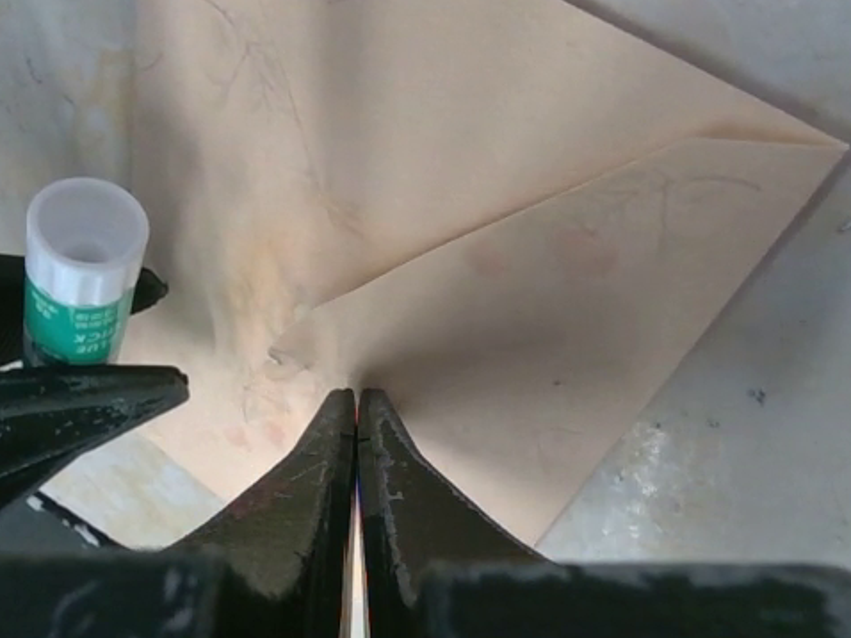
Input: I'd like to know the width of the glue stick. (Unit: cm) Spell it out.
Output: two centimetres
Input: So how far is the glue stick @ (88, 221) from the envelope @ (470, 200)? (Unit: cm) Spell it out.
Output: six centimetres
